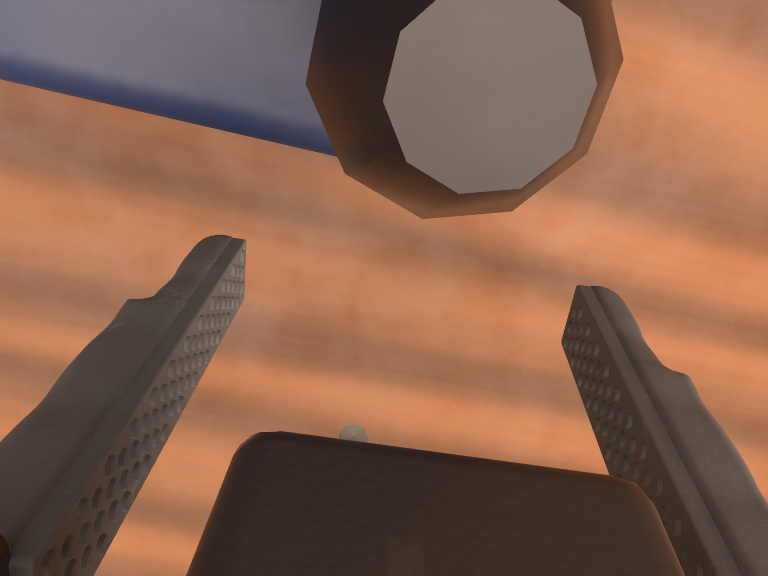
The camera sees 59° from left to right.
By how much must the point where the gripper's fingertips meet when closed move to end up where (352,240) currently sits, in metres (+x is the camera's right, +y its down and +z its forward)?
(-0.015, -0.015, 0.038)

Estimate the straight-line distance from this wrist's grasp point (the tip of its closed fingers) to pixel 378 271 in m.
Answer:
0.04

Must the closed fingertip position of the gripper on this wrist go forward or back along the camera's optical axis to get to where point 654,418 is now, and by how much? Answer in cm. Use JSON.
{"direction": "back", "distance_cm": 5.3}

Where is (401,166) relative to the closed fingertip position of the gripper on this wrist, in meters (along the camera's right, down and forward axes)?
(-0.004, -0.010, -0.115)

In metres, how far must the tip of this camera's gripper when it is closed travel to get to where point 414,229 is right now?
0.04

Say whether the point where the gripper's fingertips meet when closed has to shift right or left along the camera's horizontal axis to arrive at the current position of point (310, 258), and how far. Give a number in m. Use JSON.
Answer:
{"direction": "left", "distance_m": 0.028}

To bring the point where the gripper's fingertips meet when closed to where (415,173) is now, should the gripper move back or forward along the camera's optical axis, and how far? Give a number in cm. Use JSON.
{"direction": "back", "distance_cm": 11.5}

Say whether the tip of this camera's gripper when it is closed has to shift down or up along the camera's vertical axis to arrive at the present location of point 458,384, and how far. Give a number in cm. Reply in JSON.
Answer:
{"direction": "down", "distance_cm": 3.2}

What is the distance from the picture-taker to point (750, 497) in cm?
10.0

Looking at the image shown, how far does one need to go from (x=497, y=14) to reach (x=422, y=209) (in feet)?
0.06

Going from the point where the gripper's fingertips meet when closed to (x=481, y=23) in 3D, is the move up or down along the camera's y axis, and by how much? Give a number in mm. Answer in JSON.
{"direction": "up", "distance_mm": 20}

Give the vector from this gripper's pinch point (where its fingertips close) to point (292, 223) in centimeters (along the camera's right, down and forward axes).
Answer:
(-3.3, -2.0, 3.4)

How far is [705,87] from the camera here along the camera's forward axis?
19.3 centimetres

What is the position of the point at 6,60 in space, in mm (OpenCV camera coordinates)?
(-67, -40, 119)

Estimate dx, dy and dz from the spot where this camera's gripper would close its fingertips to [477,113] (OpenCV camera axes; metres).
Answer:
(0.001, -0.014, -0.118)

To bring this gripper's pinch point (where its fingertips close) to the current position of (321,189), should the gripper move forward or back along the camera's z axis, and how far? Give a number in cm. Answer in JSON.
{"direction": "forward", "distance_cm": 3.0}

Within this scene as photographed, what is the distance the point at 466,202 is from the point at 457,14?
0.02 meters

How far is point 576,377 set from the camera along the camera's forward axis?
153mm

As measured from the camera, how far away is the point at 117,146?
0.19m

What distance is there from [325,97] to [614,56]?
0.080ft
